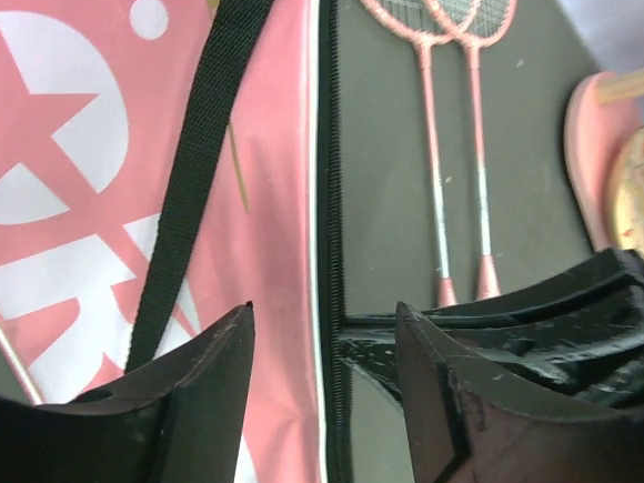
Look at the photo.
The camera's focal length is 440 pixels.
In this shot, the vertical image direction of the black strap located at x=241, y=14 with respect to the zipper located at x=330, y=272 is up.
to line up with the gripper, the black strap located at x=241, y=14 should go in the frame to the right.
